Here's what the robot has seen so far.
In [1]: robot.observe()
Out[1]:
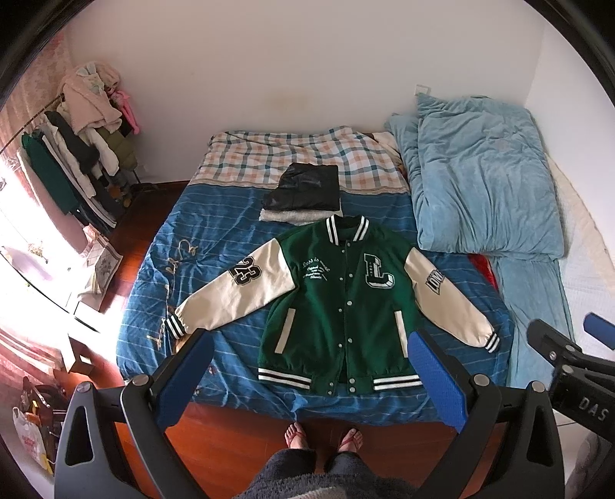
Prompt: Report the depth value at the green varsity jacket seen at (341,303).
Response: About 954 millimetres.

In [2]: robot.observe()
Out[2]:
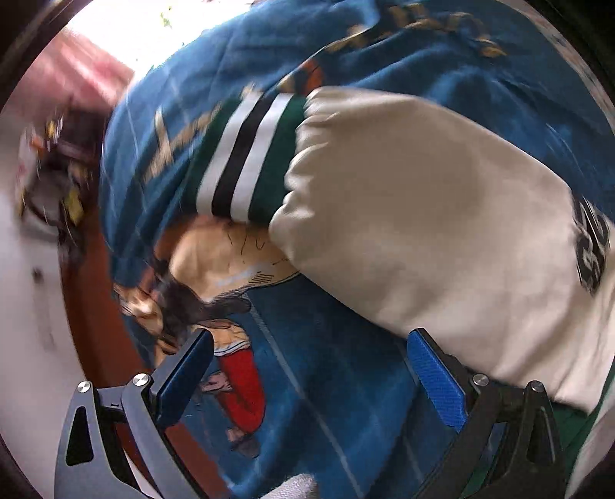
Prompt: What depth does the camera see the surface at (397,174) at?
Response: About 139 millimetres.

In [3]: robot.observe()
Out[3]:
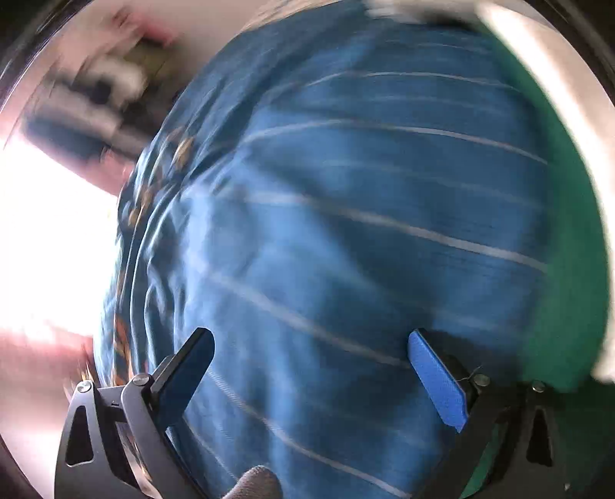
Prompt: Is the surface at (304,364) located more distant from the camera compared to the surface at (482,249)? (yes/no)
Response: Yes.

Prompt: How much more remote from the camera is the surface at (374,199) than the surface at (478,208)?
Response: About 31 millimetres.

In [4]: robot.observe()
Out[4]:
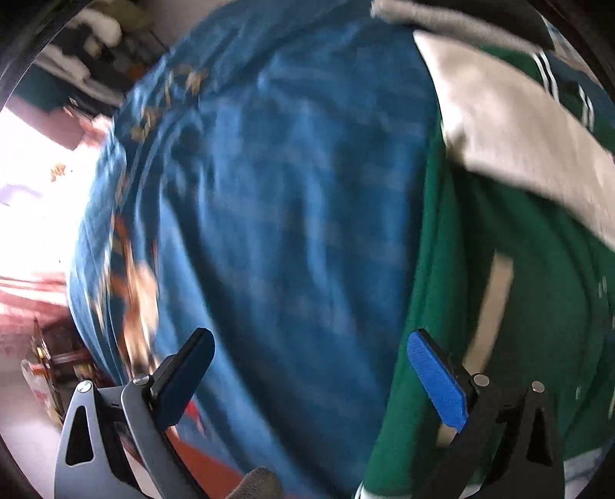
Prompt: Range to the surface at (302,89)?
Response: About 227 millimetres.

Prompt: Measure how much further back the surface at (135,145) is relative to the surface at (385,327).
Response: About 96 millimetres.

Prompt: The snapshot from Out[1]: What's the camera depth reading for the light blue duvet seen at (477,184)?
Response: About 936 millimetres.

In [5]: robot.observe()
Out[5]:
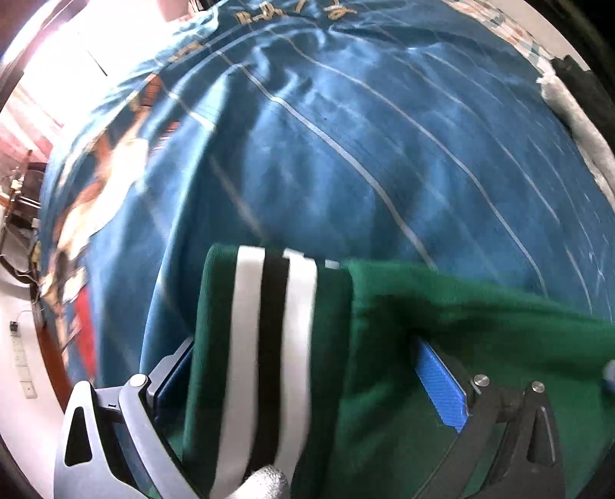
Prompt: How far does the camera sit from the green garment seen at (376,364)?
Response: About 90 millimetres.

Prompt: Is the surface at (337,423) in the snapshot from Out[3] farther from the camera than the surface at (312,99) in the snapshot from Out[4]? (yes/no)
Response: No.

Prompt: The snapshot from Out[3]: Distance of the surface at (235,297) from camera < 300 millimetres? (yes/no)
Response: Yes.

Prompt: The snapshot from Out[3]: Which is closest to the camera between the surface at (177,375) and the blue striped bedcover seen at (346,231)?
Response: The surface at (177,375).

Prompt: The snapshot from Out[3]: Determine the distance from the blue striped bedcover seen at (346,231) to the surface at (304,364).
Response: About 79 millimetres.

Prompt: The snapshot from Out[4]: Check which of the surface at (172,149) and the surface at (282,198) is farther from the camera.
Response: The surface at (172,149).

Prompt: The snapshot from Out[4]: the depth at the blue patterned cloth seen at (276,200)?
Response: About 212 millimetres.

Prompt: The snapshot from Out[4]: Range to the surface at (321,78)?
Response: About 225 millimetres.

